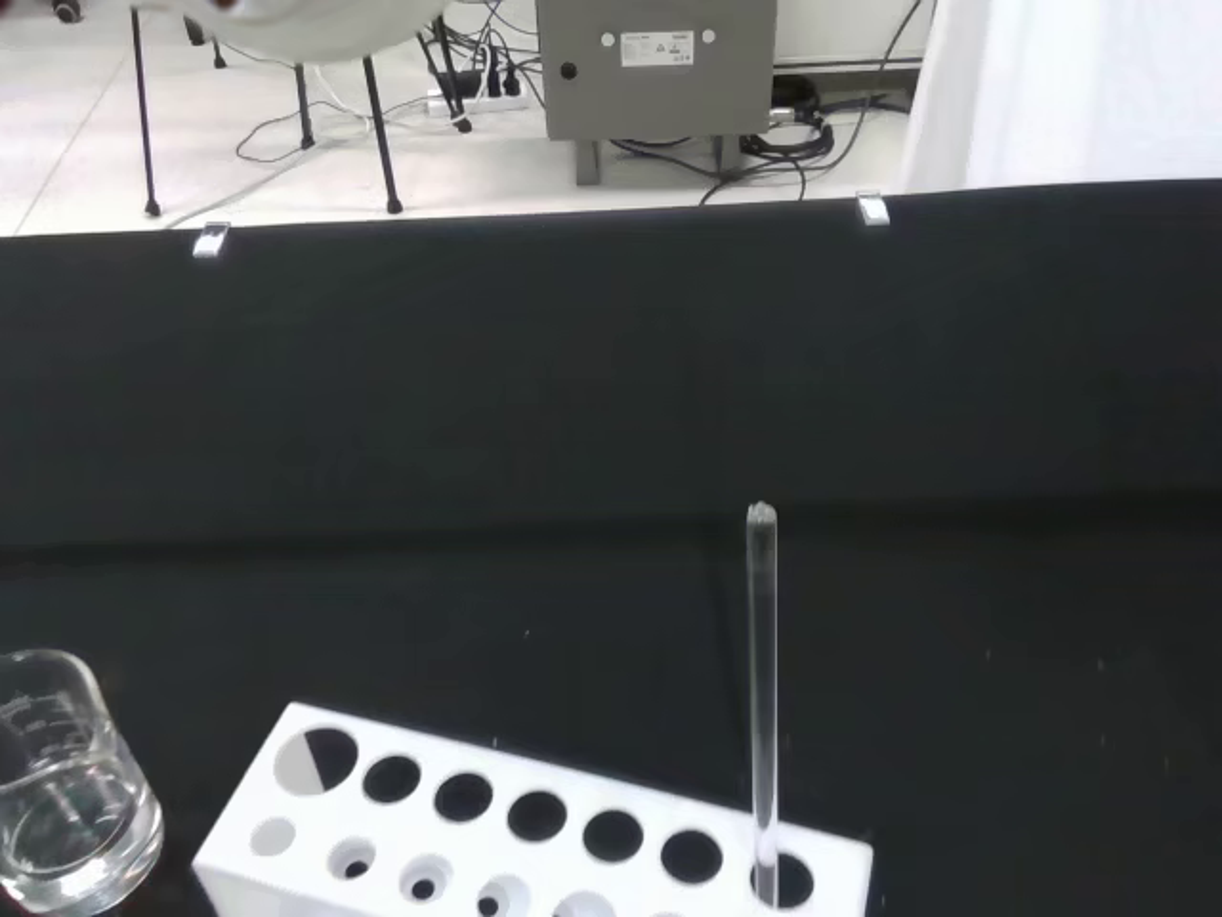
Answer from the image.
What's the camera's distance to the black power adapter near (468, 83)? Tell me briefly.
2681 millimetres from the camera.
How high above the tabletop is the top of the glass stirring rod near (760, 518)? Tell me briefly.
It reaches 246 millimetres.
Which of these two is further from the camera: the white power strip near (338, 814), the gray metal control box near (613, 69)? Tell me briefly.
The gray metal control box is farther.
